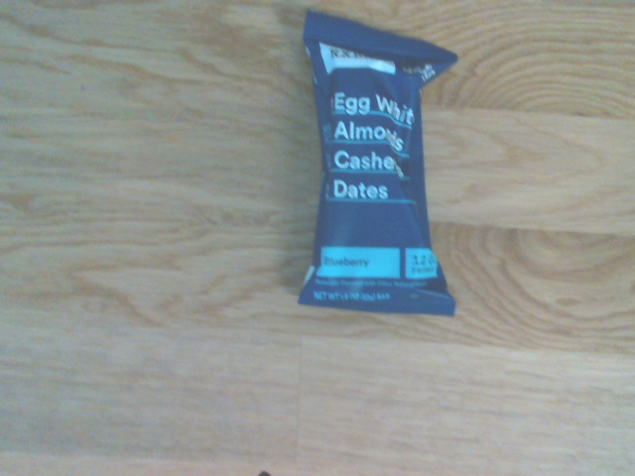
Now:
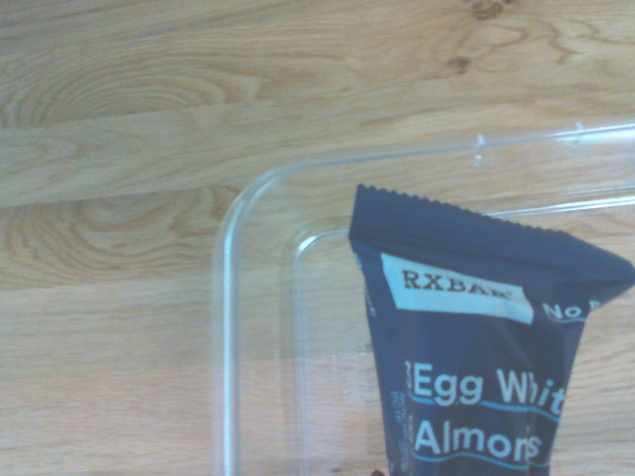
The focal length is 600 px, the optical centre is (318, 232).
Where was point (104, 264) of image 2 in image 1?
[543, 322]
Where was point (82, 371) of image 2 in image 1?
[512, 462]
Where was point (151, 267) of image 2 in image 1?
[606, 336]
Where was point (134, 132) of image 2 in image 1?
[589, 145]
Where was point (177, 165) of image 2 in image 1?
out of view
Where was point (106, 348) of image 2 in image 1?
[544, 436]
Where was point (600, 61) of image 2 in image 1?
out of view
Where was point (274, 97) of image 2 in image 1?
out of view
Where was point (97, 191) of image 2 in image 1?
[536, 220]
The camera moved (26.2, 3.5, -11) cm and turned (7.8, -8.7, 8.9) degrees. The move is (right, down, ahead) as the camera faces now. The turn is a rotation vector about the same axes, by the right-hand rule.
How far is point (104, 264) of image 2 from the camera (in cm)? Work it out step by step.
In image 1: (543, 322)
Lens distortion: small
Without the rotation = (543, 322) rotated by (-7.8, 8.7, -8.9) degrees = (682, 370)
Parallax in x = 682 - 104 = 578 px
Pixels from centre = 682 - 318 = 364 px
Depth = (focal length * move right - pixels from centre * move ahead) / parallax = (600 * 26.2 - 364 * (-11)) / 578 = (15720 - (-4004)) / 578 = 19724 / 578 = 34.1 cm
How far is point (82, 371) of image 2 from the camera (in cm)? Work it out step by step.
In image 1: (512, 462)
Lens distortion: small
Without the rotation = (512, 462) rotated by (-7.8, 8.7, -8.9) degrees = (681, 536)
Parallax in x = 681 - 82 = 599 px
Pixels from centre = 681 - 318 = 363 px
Depth = (focal length * move right - pixels from centre * move ahead) / parallax = (600 * 26.2 - 363 * (-11)) / 599 = (15720 - (-3993)) / 599 = 19713 / 599 = 32.9 cm
